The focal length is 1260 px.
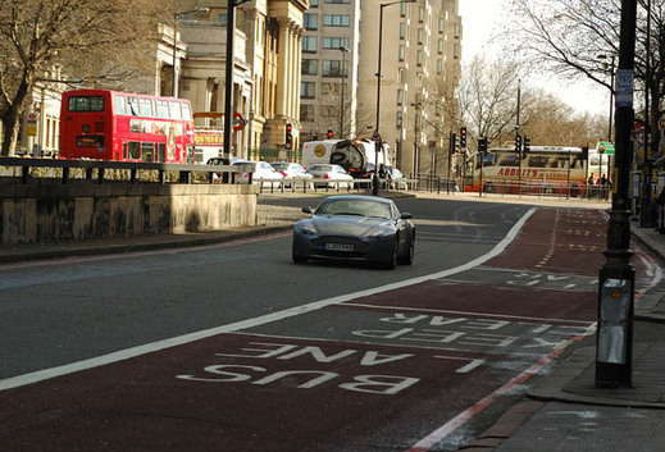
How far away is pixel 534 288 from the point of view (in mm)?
19424

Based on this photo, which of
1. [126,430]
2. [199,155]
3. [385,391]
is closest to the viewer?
[126,430]

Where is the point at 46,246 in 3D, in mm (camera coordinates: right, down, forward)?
(-4946, 355, 21801)

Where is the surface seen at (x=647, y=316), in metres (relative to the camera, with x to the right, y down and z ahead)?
(3.77, 1.09, 14.98)

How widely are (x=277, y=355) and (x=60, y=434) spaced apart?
12.6ft

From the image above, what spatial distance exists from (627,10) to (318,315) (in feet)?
18.5

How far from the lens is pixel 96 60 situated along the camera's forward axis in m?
47.3

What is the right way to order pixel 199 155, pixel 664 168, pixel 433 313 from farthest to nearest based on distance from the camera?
pixel 199 155 > pixel 664 168 > pixel 433 313

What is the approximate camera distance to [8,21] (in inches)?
1763

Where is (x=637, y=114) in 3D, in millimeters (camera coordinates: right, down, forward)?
(15481, -5659, 63710)

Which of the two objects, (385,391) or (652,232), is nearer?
(385,391)

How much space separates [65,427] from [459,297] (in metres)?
10.6

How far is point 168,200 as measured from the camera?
2793 cm

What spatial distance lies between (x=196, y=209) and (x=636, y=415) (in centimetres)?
2225

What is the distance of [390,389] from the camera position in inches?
364

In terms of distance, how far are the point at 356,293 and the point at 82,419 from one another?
9.66 meters

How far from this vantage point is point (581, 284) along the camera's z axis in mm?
20539

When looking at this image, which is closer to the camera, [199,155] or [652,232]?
[652,232]

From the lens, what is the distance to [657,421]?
7.79 m

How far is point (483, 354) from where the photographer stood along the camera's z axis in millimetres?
11602

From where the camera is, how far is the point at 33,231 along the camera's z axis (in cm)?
2226

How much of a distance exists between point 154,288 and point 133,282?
908mm

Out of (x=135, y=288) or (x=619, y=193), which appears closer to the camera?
(x=619, y=193)
